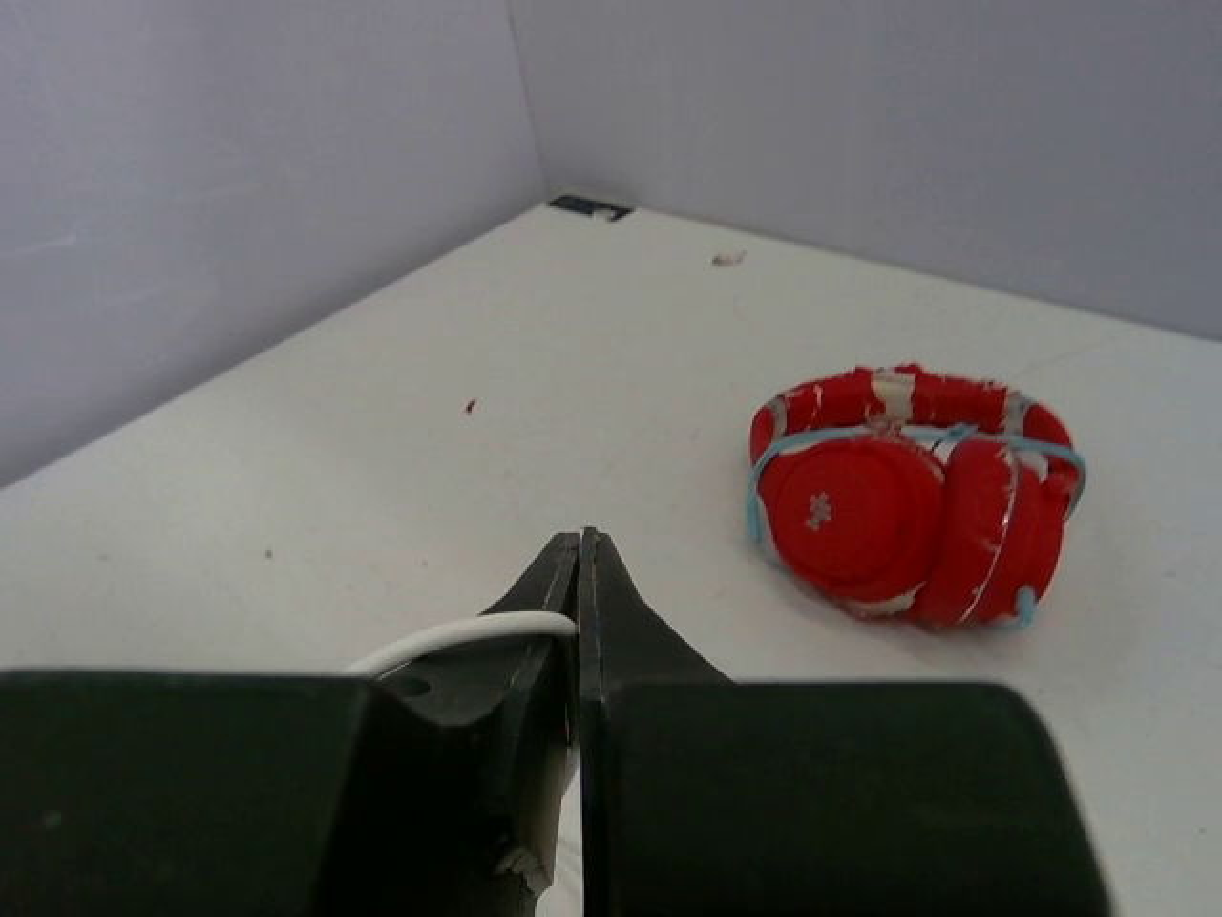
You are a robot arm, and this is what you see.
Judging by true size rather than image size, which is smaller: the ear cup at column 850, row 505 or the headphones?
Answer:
the ear cup
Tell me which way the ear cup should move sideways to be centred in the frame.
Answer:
left
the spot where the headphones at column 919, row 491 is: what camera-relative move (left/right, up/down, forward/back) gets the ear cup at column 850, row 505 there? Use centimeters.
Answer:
2.6 cm right, 0.6 cm up, 1.0 cm back
